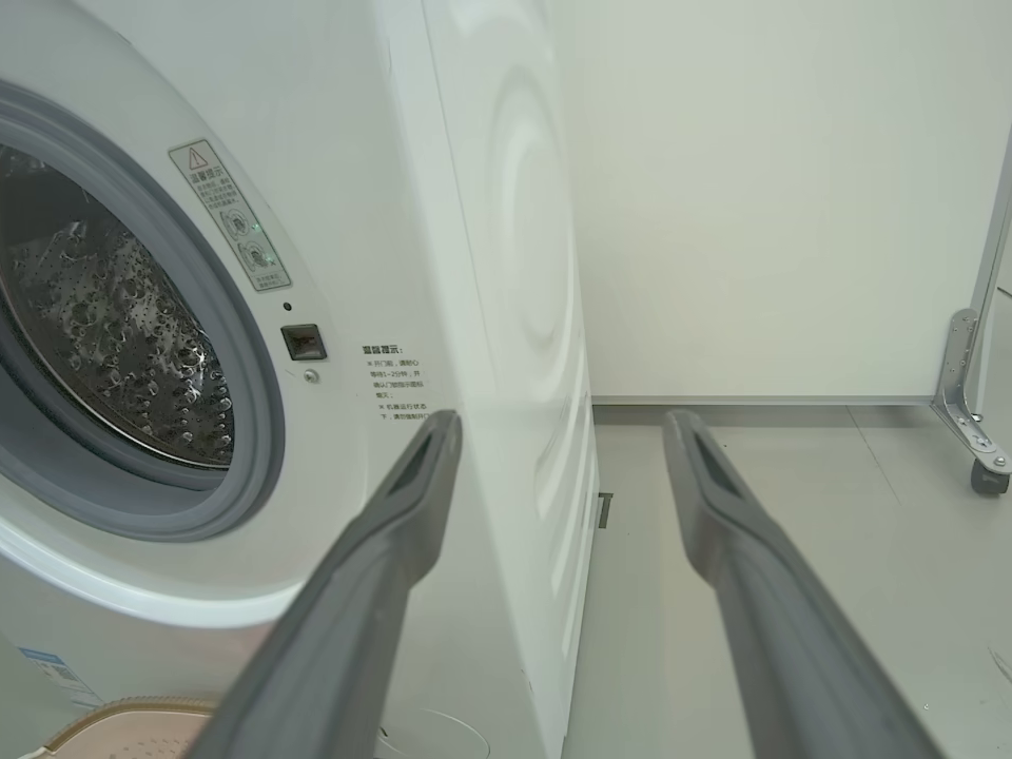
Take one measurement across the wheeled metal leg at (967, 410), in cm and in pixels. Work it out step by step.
True span ~ 25.6 cm
Endpoints: (948, 333), (988, 493)
Span in pixels = sqrt((988 - 948)**2 + (493 - 333)**2) = 165 px
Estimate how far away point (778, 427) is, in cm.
97.5
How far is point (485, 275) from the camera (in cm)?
31.5
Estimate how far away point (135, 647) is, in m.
0.48
